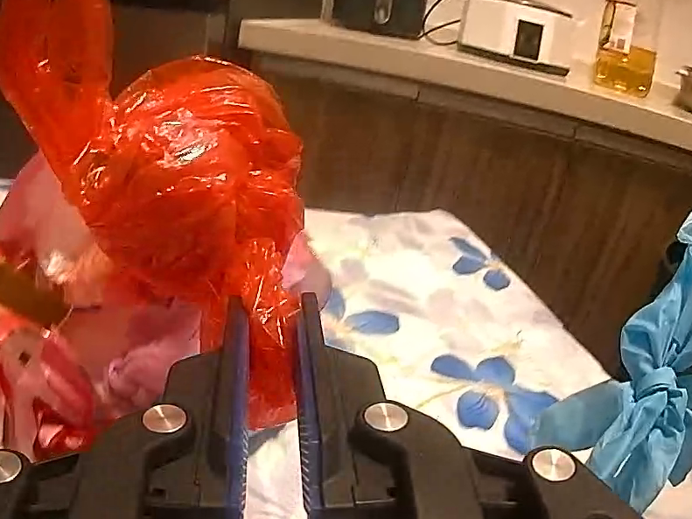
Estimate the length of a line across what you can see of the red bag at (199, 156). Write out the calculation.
Physical size ≈ 6.0 cm
Endpoints: (82, 219), (283, 113)
Size in pixels = sqrt((283 - 82)^2 + (219 - 113)^2) = 227 px
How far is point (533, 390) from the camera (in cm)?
31.8
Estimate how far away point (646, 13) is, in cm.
99.6
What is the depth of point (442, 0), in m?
1.253
